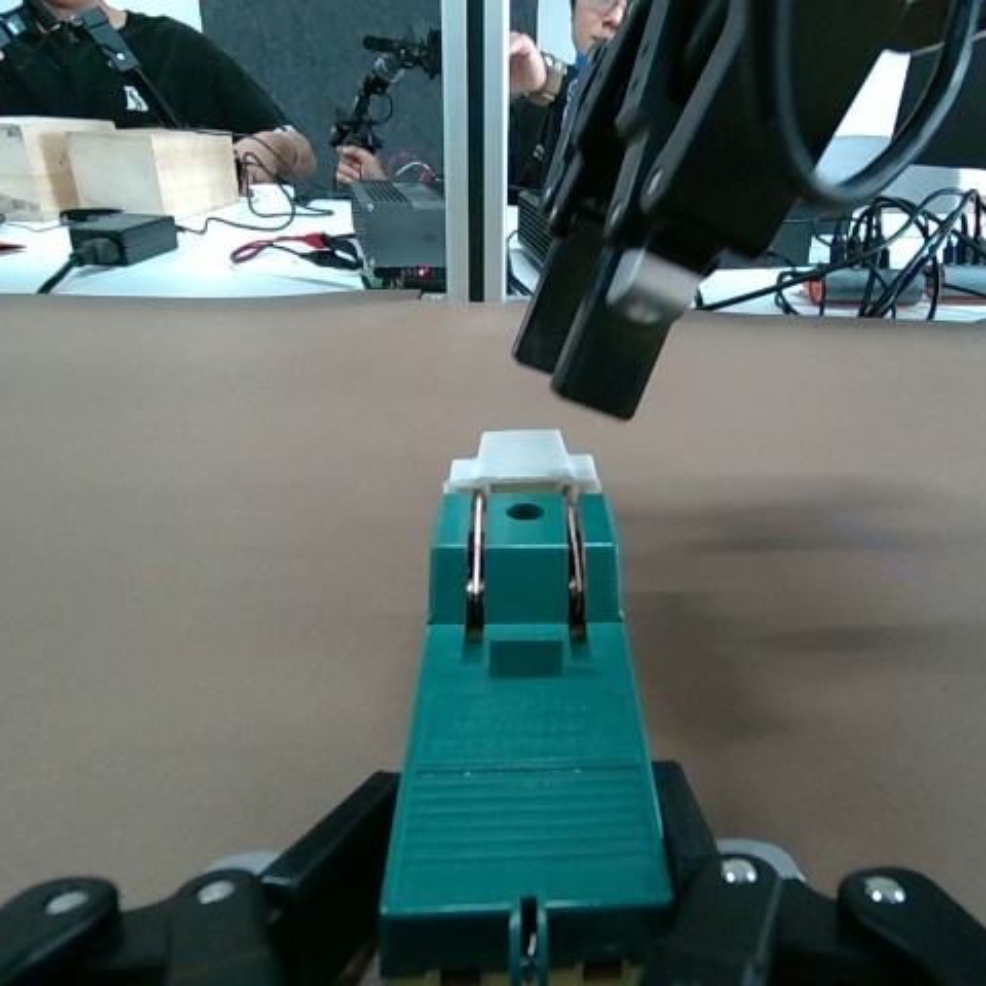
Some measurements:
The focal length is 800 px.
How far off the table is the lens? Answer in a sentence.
It's 13.1 cm up.
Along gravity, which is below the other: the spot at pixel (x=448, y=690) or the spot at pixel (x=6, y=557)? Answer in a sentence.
The spot at pixel (x=6, y=557) is lower.
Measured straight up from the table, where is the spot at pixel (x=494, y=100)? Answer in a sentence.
It's 13.4 cm up.
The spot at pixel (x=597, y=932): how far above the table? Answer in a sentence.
It's 2.7 cm up.
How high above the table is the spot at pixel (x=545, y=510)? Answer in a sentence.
Its height is 4.8 cm.
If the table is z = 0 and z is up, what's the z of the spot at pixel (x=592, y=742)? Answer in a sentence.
Its height is 3.2 cm.
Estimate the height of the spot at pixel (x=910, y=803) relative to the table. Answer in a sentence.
It's 0.0 cm up.
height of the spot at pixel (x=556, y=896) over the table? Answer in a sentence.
It's 3.1 cm up.
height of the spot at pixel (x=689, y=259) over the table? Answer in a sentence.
It's 10.4 cm up.
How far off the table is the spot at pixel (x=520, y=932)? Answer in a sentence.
It's 2.9 cm up.
